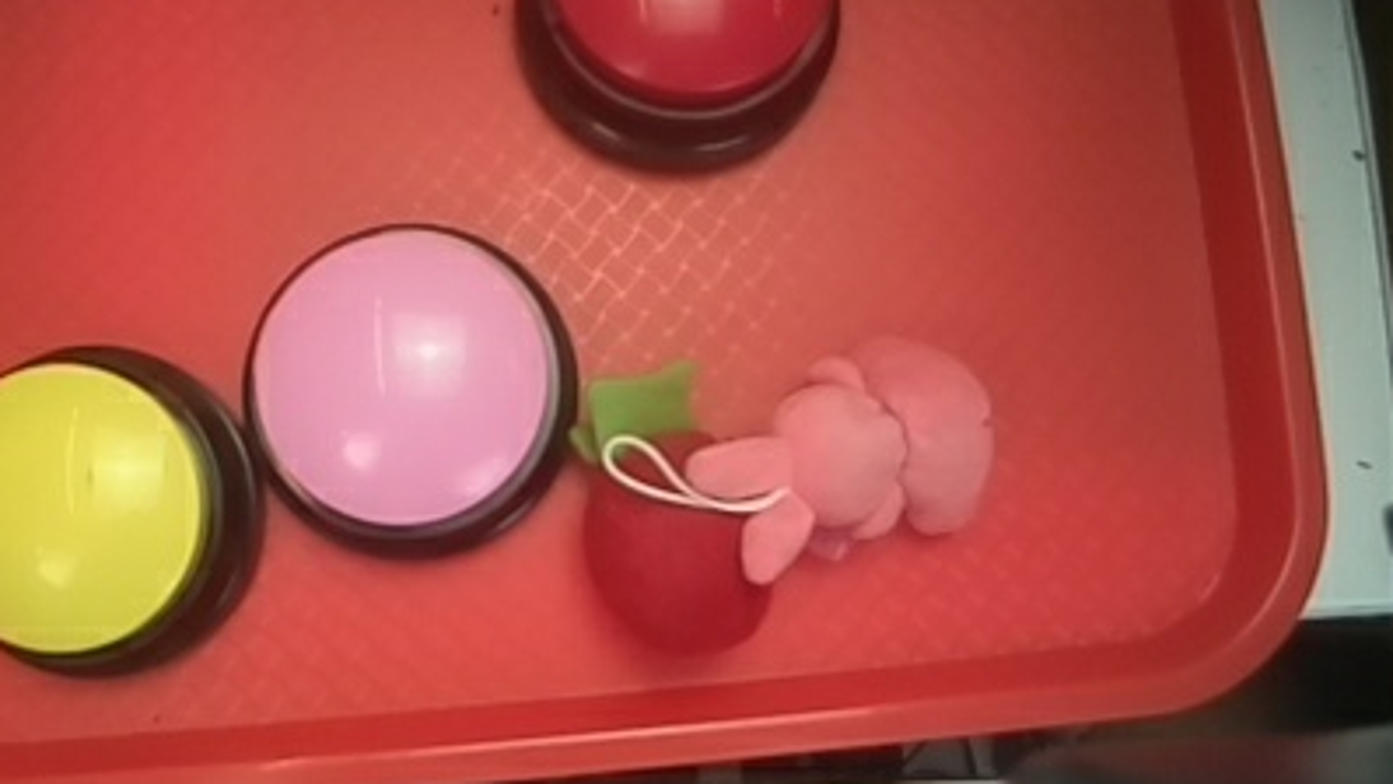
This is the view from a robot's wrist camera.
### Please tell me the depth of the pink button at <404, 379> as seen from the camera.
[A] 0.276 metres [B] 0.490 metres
A

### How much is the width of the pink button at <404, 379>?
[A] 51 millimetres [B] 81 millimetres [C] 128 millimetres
B

